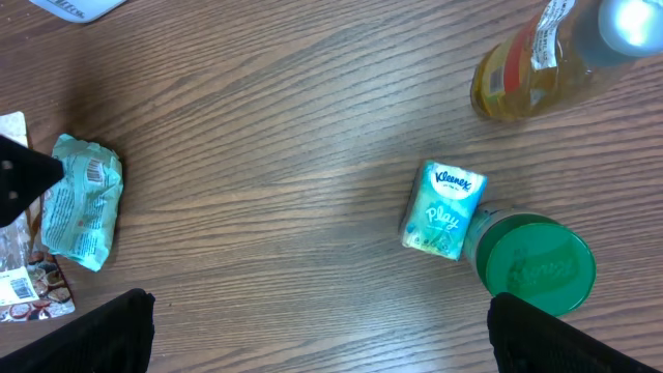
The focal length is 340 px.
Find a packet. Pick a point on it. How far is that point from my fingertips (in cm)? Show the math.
Where the fingertips would meet: at (327, 308), depth ≈ 9.5 cm
Packet: at (81, 200), depth ≈ 33.9 cm
Forward = object depth − fingertip depth = 33.9 − 9.5 = 24.4 cm
Right of the fingertips ≈ -25.1 cm
Down from the fingertips ≈ -1.9 cm
Straight-line distance = √(forward² + right² + down²) = √(24.4² + (-25.1)² + (-1.9)²) = 35.1 cm
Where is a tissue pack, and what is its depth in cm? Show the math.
Position in the image: (448, 190)
Opposite edges: (427, 251), (455, 167)
Apparent span = √((455 − 427)² + (251 − 167)²) = 89 px
Physical span ≈ 7.3 cm
Distance = focal length × physical span ÷ apparent span = 340 × 7.3 ÷ 89 = 27.9 cm
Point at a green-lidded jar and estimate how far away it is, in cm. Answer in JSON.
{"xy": [530, 258], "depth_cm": 21.4}
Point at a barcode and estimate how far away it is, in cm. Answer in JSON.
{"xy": [19, 284], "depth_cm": 35.4}
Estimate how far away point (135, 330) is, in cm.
8.6
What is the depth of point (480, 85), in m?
0.263
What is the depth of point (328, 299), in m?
0.327
